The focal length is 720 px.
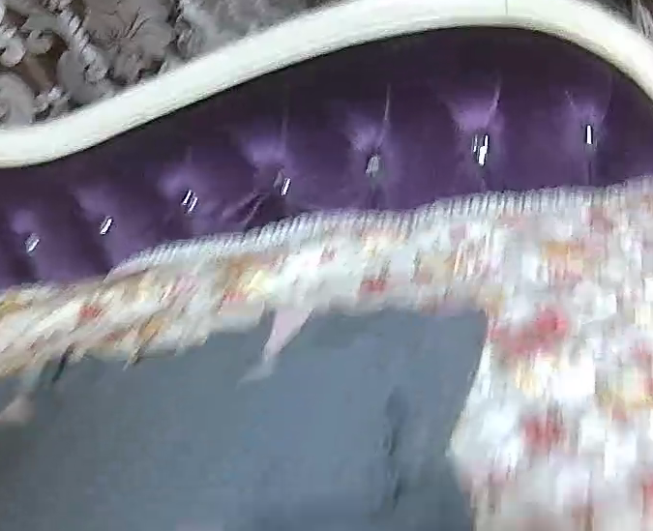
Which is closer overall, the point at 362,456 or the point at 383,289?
the point at 362,456

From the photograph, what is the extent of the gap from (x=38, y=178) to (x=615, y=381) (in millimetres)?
603

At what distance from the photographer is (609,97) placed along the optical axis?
596 mm

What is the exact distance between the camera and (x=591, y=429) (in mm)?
312

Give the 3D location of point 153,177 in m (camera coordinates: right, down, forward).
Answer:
(-0.164, -0.088, 0.684)

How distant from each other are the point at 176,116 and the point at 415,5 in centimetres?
24.9

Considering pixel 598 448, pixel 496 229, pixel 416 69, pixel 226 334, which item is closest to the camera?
pixel 598 448

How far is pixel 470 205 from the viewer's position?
620 millimetres

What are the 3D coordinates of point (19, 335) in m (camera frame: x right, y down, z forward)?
(-0.264, 0.056, 0.582)

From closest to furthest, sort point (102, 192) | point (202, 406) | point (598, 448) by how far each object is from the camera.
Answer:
point (598, 448) < point (202, 406) < point (102, 192)

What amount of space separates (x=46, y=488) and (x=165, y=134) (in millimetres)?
411

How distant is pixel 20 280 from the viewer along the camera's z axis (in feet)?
2.42

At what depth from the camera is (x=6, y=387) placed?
1.542ft

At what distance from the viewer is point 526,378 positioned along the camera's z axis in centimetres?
36.3

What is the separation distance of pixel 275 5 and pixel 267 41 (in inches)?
1.48

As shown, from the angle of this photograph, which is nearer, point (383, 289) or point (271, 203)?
point (383, 289)

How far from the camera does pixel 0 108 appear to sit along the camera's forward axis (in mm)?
735

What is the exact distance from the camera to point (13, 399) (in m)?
0.45

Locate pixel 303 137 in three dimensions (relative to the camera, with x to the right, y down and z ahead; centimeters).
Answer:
(-1.8, -11.5, 64.3)

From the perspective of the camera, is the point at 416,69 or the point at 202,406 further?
the point at 416,69

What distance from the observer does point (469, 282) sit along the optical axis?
0.49m

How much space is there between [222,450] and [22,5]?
1.908 ft

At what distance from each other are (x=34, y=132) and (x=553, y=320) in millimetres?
569
